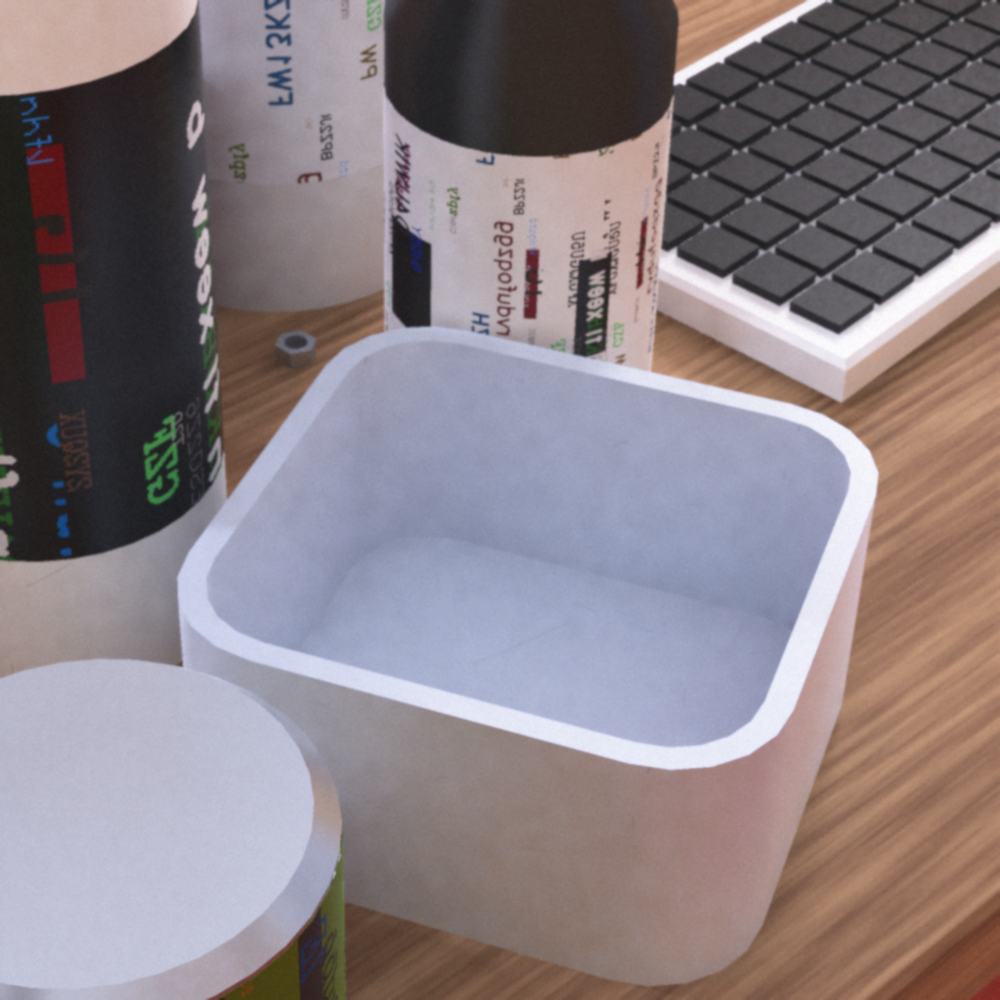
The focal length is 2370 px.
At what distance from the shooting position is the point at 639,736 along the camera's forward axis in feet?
1.684

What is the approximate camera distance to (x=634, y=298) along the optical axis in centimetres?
54.0

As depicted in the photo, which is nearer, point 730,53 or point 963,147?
point 963,147

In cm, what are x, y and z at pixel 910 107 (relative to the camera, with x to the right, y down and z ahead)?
(12.3, -11.7, 70.6)

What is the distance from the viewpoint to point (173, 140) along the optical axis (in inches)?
18.01

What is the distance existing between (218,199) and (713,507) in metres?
0.172

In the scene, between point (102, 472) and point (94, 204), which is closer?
point (94, 204)

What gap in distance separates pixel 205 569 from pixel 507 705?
8.6cm

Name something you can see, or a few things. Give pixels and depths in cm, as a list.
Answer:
- nut (296, 349): 62.0 cm

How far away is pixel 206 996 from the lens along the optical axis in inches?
12.74

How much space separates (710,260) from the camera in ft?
2.091

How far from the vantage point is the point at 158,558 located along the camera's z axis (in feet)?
1.672

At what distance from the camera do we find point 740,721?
0.518m

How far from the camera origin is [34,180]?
44.0 centimetres

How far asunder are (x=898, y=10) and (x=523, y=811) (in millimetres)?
398

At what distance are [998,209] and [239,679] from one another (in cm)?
30.7

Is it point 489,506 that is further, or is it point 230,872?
point 489,506

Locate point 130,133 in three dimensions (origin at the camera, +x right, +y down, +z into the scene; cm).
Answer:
(-7.0, -6.9, 44.6)
